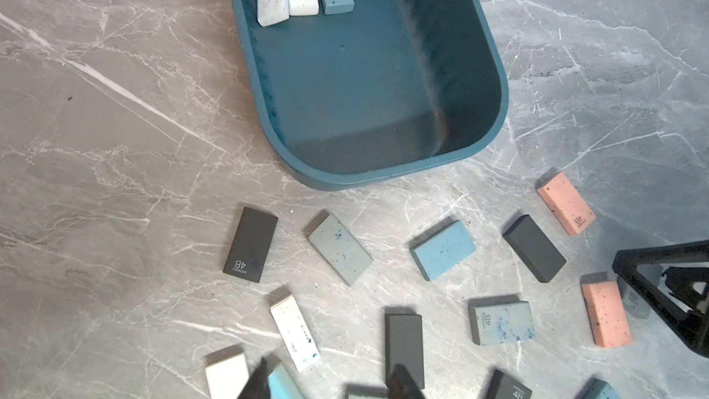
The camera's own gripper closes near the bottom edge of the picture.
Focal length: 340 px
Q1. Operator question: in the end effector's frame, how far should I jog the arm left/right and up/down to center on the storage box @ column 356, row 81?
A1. right 2.0 cm, then up 3.9 cm

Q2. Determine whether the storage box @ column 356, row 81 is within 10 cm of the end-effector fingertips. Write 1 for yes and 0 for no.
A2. 0

